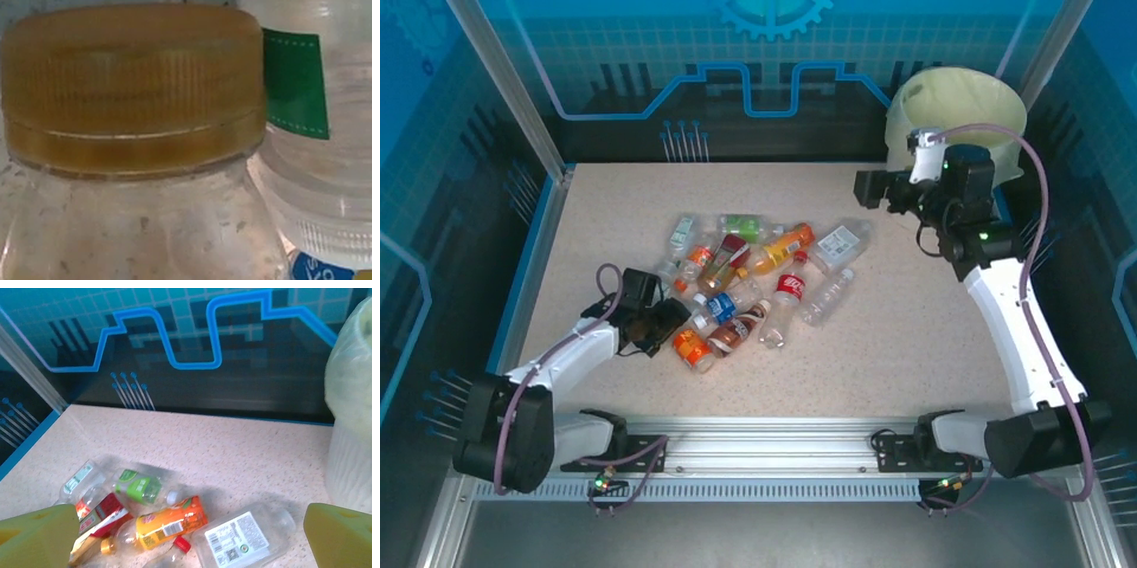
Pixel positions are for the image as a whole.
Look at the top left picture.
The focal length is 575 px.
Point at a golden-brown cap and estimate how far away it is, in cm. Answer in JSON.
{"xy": [133, 87], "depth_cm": 7.1}
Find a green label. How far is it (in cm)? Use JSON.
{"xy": [298, 86], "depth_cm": 8.9}
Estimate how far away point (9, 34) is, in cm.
8.3
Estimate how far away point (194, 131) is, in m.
0.074
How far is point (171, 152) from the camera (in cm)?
7.3
